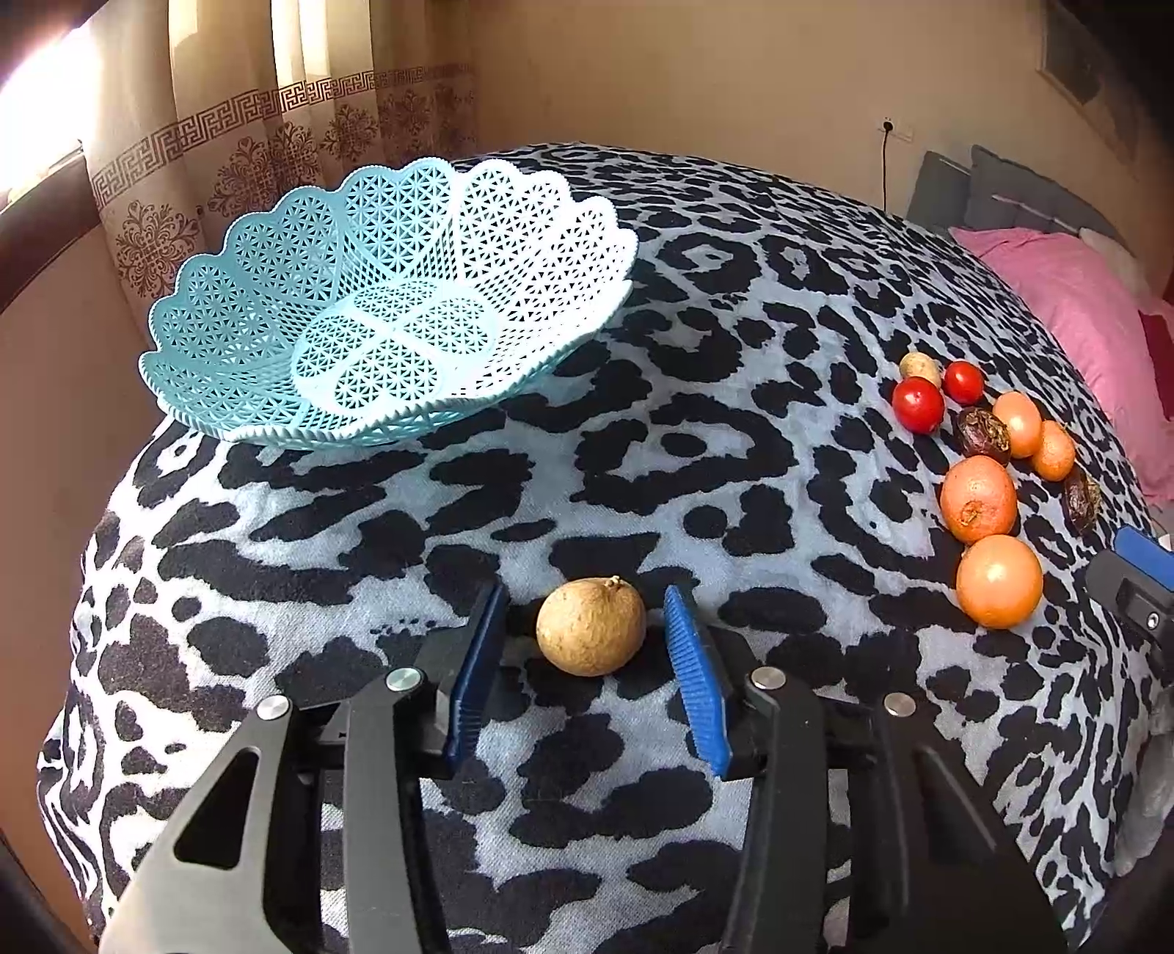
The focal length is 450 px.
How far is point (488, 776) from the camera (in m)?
0.097
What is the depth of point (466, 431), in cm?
17.0
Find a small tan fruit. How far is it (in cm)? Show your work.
Position in the image: (593, 621)
Edges: (536, 630), (645, 624)
Size in the image = √((645 - 536)² + (630 - 624)²) = 109 px
Physical size ≈ 2.8 cm
Depth = focal length × physical size / size in the image = 450 × 2.8 / 109 = 11.6 cm
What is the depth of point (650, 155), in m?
0.418
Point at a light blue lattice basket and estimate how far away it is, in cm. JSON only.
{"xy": [376, 310], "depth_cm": 20.4}
